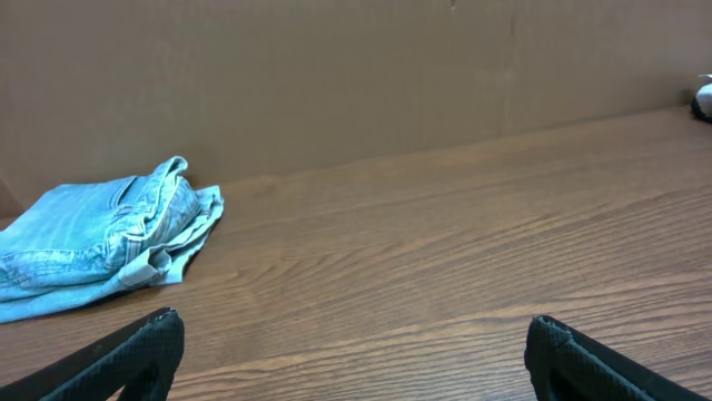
Input: Give me the range from the camera to pixel 594,131. In cm, please.
Output: Around 61.6 centimetres.
Input: How far does pixel 189,265 lie from the point of view of this shot? In cm, please.
Output: Around 41.3 centimetres.
Input: Distance of pixel 81,117 from the lens? In cm, please.
Output: Around 52.1 centimetres.
Input: Answer this for the image: pixel 506,104 closer to the camera than pixel 67,353?
Output: No.
